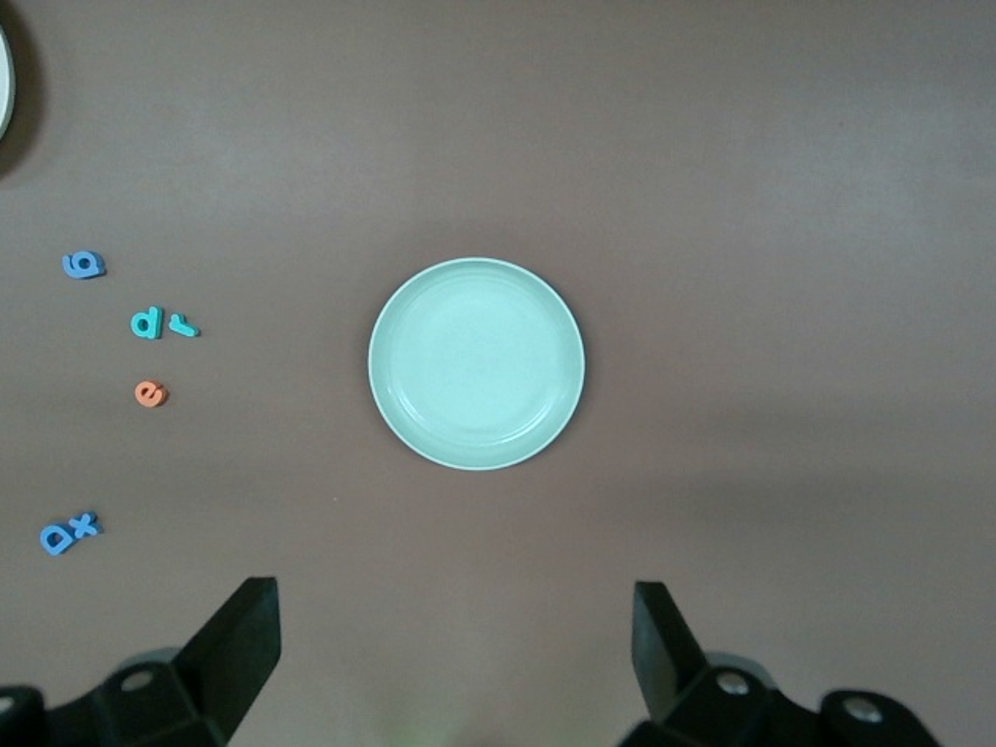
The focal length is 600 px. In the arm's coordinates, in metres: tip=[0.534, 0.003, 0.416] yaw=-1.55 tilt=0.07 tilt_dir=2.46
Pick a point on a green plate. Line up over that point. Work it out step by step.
Green plate: pixel (475, 361)
Going straight down, the gripper lands at: (504, 366)
Gap right in the image ≈ -0.028 m
Gap up in the image ≈ 0.006 m
Image right, in the arm's axes = (cos(yaw), sin(yaw)) = (cos(-1.55), sin(-1.55)) = (0.021, -1.000)
Image up, in the arm's axes = (-sin(yaw), cos(yaw)) = (1.000, 0.021)
Move = gap right × image right + gap up × image up = -0.028 × (0.021, -1.000) + 0.006 × (1.000, 0.021) = (0.005, 0.028) m
New position = tip + move = (0.534, 0.003) + (0.005, 0.028) = (0.539, 0.031) m
Length of the move = √(0.005² + 0.028²) = 0.028 m
Already lined up (within 0.02 m)? 0.028 ≥ 0.02, so no
